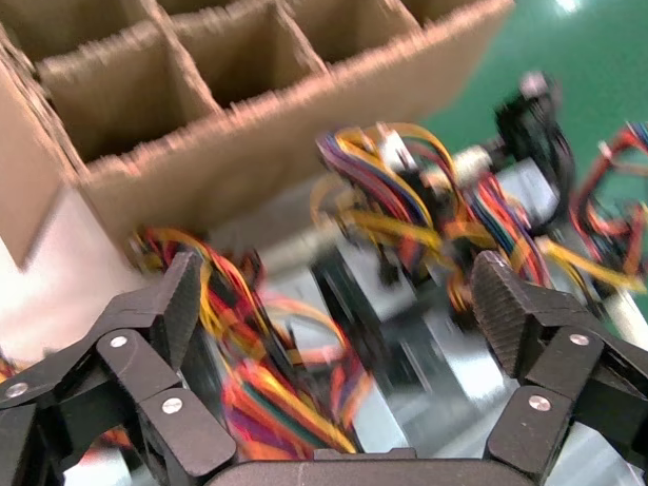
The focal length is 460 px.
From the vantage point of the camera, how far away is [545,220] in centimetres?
37.2

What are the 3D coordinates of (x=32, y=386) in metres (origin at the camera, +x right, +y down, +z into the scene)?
(-0.057, 0.028, 0.087)

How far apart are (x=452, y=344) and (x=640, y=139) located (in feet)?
0.614

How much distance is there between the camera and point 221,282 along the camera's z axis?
0.884ft

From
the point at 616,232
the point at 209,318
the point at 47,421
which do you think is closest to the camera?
the point at 47,421

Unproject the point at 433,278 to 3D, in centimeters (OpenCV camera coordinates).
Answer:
(8.0, 2.7, 34.3)

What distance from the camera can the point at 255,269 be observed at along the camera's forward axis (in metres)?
0.307

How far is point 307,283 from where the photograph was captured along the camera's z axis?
31.6cm

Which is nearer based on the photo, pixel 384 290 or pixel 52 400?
pixel 52 400

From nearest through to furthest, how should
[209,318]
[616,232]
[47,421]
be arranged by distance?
1. [47,421]
2. [209,318]
3. [616,232]

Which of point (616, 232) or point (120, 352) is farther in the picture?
point (616, 232)

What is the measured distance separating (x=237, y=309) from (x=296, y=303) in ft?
0.157

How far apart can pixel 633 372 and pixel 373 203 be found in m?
0.204

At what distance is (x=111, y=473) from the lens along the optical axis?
238 millimetres

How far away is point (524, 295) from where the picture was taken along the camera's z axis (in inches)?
4.91

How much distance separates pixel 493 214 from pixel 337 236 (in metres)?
0.112

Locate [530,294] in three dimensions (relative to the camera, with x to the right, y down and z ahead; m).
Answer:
(0.055, 0.014, 0.125)

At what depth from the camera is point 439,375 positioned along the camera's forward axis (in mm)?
355

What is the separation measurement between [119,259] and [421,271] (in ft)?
1.043

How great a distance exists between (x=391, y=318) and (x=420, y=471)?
0.891 ft

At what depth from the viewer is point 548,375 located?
0.305 feet

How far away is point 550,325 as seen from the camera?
0.366 ft

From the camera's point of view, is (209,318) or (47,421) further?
(209,318)
